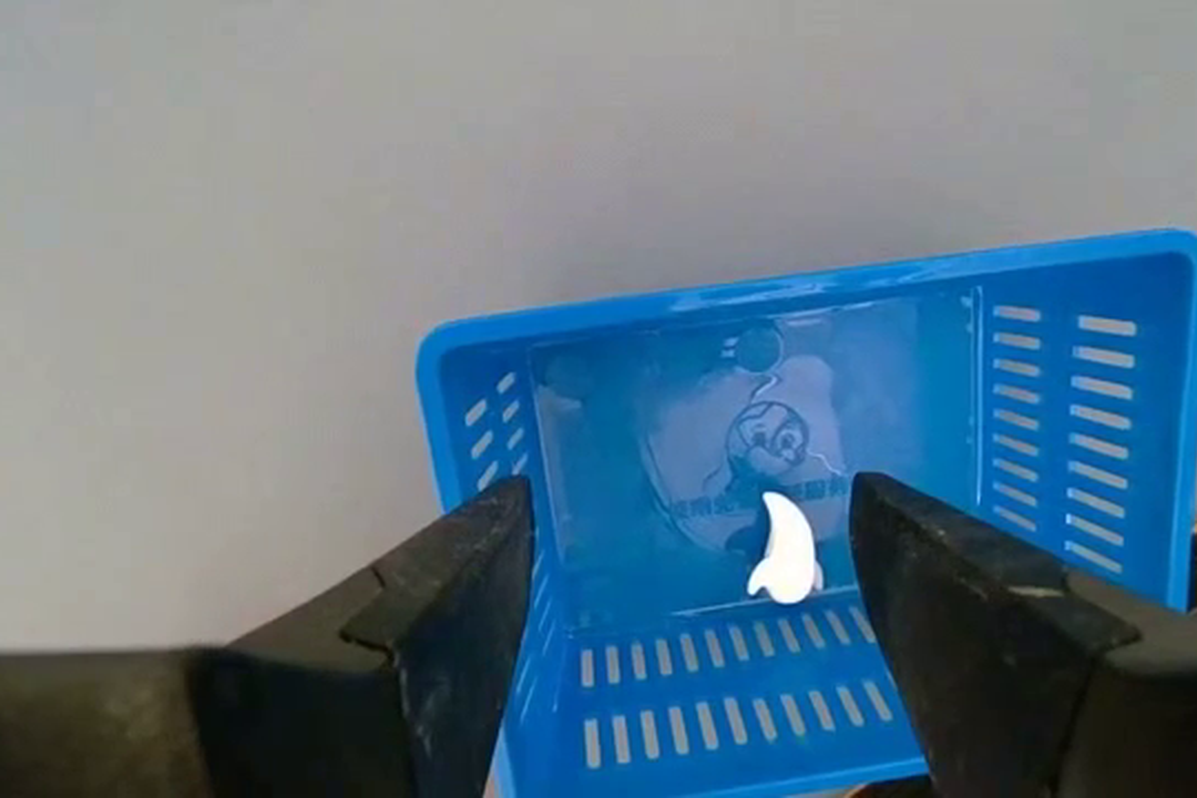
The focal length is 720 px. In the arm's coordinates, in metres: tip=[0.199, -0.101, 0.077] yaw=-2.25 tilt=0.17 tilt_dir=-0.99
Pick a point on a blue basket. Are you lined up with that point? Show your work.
Blue basket: at (1071, 380)
Going straight down, the gripper lands at: (642, 407)
Gap right in the image ≈ 0.100 m
Gap up in the image ≈ 0.011 m
Image right, in the arm's axes = (cos(yaw), sin(yaw)) = (cos(-2.25), sin(-2.25)) = (-0.628, -0.778)
Image up, in the arm's axes = (-sin(yaw), cos(yaw)) = (0.778, -0.628)
Move = gap right × image right + gap up × image up = 0.100 × (-0.628, -0.778) + 0.011 × (0.778, -0.628) = (-0.054, -0.085) m
Target = tip + move = (0.199, -0.101) + (-0.054, -0.085) = (0.145, -0.186) m
Distance to move = √((-0.054)² + (-0.085)²) = 0.101 m
Lined up (within 0.02 m)? 0.101 ≥ 0.02, so no
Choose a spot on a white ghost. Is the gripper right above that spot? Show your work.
White ghost: at (781, 550)
Going straight down, the gripper lands at: (642, 407)
Gap right in the image ≈ 0.039 m
Gap up in the image ≈ -0.040 m
Image right, in the arm's axes = (cos(yaw), sin(yaw)) = (cos(-2.25), sin(-2.25)) = (-0.628, -0.778)
Image up, in the arm's axes = (-sin(yaw), cos(yaw)) = (0.778, -0.628)
Move = gap right × image right + gap up × image up = 0.039 × (-0.628, -0.778) + (-0.040) × (0.778, -0.628) = (-0.056, -0.005) m
Target = tip + move = (0.199, -0.101) + (-0.056, -0.005) = (0.143, -0.106) m
Distance to move = √((-0.056)² + (-0.005)²) = 0.056 m
Lined up (within 0.02 m)? 0.056 ≥ 0.02, so no
